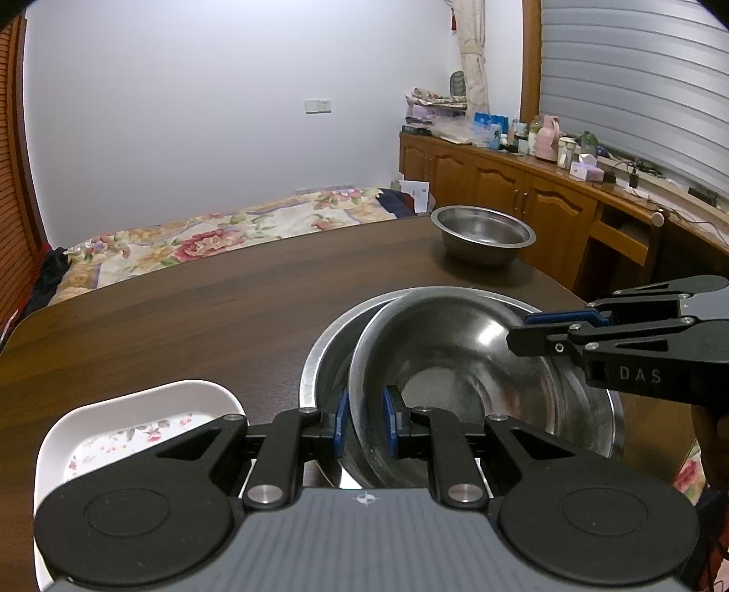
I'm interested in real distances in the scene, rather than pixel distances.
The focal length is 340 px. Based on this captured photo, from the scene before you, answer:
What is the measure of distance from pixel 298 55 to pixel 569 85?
5.213 ft

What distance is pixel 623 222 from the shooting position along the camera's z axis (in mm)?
1019

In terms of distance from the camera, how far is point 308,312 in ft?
1.00

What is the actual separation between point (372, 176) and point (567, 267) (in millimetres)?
1533

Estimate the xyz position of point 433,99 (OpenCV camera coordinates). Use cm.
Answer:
(42.7, -139.1, 183.2)

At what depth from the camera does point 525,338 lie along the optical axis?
17.6 centimetres

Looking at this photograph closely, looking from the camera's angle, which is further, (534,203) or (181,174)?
(181,174)

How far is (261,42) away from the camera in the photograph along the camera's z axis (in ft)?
4.75

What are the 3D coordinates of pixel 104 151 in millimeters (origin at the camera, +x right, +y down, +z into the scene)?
(-1574, -980, 1377)

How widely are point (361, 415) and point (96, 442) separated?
17.9 centimetres

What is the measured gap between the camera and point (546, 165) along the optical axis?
4.249 feet

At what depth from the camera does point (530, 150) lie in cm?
152.0

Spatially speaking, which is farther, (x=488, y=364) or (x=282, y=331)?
(x=282, y=331)

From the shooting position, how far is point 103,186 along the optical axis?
1.49 meters

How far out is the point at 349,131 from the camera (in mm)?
2017

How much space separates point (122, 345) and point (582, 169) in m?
1.55

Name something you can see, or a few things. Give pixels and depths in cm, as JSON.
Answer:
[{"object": "larger steel basin", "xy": [328, 359], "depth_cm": 18.0}, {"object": "inner steel bowl", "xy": [460, 364], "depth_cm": 21.0}, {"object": "dark wooden table", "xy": [191, 328], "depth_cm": 28.2}]

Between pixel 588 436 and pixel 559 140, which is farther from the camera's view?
pixel 559 140
